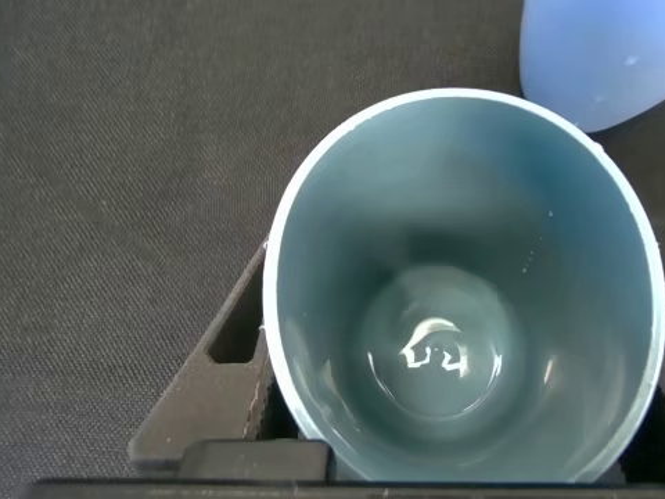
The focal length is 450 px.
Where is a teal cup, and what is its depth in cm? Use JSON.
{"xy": [466, 300], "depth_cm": 14.9}
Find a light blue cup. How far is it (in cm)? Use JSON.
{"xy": [613, 53], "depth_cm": 13.7}
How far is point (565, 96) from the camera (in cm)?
17.2
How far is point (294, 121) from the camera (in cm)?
20.5
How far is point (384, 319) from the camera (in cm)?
15.0
